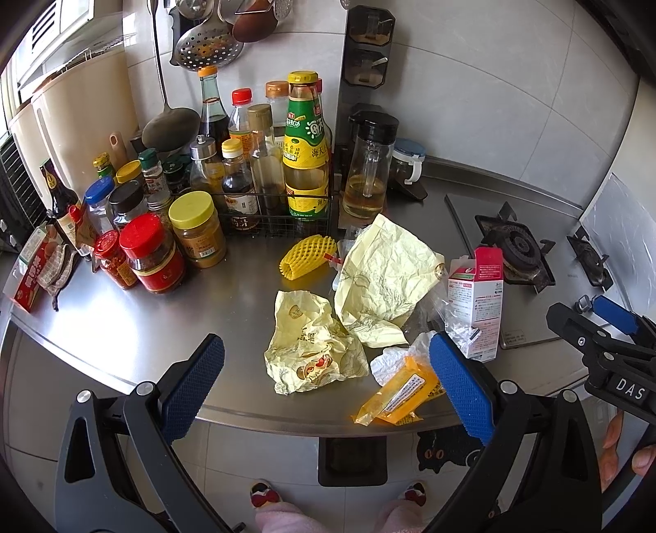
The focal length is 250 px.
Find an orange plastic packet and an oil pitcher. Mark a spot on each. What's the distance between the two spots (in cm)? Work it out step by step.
Orange plastic packet: at (404, 394), depth ≈ 23.0 cm
Oil pitcher: at (369, 172), depth ≈ 39.2 cm
Gap in the image plane ≈ 28.5 cm
Depth gap = 39.2 - 23.0 = 16.2 cm
Total distance = √(gap in the image plane² + depth gap²) = √(28.5² + 16.2²) = 32.8 cm
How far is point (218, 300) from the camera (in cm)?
35.0
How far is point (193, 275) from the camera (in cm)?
37.2
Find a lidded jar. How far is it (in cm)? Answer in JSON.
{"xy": [406, 164], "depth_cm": 49.8}
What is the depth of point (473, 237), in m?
0.467
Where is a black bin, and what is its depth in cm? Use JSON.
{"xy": [353, 459], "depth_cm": 59.5}
